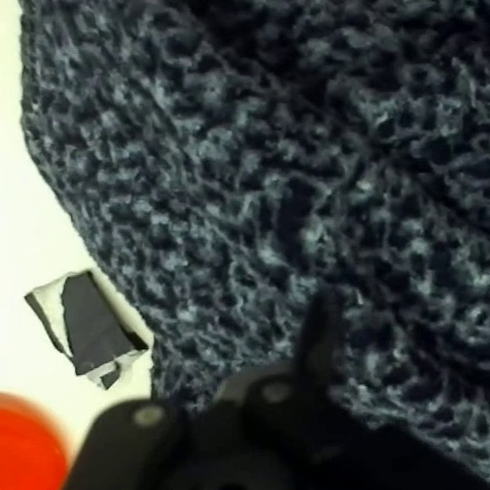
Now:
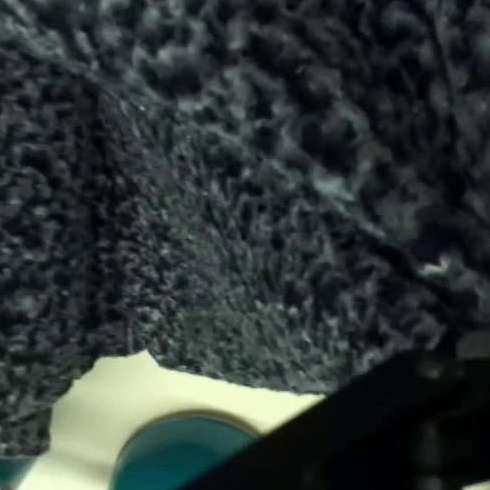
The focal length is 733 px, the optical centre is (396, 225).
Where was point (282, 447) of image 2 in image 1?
on the gripper
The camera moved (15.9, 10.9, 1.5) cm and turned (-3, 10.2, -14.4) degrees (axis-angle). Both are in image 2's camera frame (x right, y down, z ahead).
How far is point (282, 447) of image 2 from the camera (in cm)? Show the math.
Match in image 1: it moves with the camera, so can't triangulate
Depth by eye: about 10.0 cm
